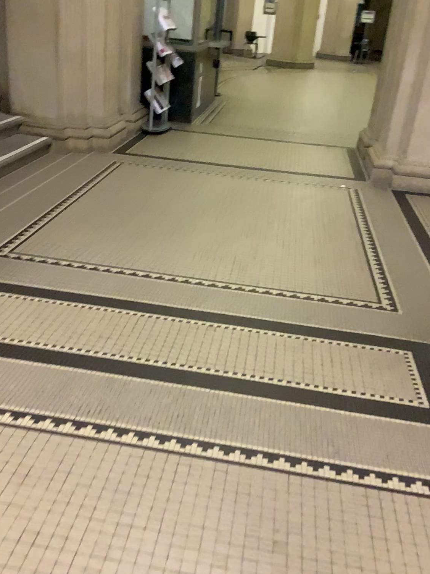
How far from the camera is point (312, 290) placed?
11.8ft

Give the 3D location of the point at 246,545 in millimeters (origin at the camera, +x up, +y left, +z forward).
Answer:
(-781, -95, 1841)

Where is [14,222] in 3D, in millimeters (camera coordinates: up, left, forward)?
(451, 1393, 4172)

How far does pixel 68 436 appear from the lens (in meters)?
2.20

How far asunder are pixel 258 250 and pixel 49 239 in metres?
1.39

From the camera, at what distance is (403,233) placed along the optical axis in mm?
4755

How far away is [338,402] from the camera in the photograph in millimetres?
2567

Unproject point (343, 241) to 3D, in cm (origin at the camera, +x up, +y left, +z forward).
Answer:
(33, -94, 444)

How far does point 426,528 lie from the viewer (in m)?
1.97

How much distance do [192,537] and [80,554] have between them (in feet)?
1.10

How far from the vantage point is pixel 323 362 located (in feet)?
9.39

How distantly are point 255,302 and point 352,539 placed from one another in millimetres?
1652

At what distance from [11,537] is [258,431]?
977mm

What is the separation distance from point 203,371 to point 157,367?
0.20 meters

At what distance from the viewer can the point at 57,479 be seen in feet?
6.57

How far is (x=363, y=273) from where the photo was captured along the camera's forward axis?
155 inches

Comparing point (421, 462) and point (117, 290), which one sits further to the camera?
point (117, 290)

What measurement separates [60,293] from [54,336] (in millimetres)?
468

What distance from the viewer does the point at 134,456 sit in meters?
2.14
